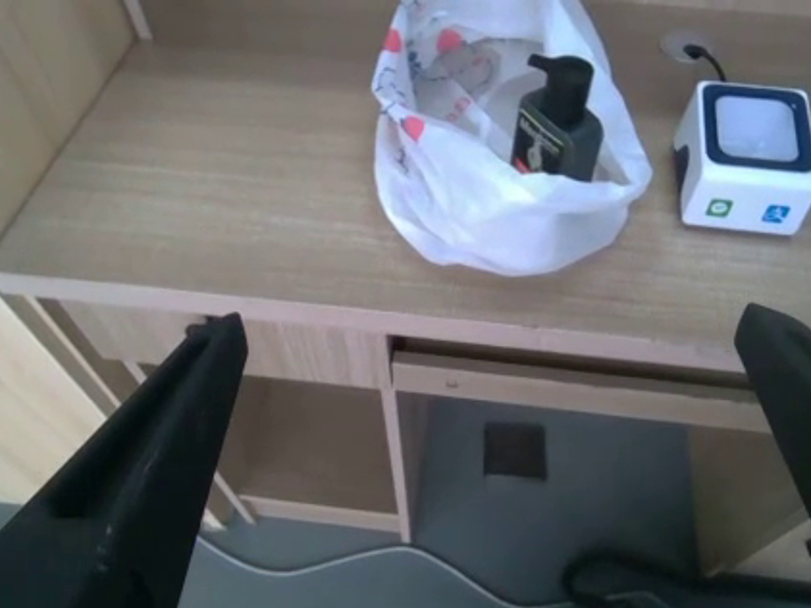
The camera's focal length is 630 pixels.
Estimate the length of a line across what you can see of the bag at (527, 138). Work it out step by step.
Physical size ≈ 21.4 cm
Endpoints: (376, 138), (638, 138)
Size in the image = 638 − 376 = 262 px
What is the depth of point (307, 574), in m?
1.07
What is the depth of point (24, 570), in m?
0.07
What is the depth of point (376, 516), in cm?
102.9
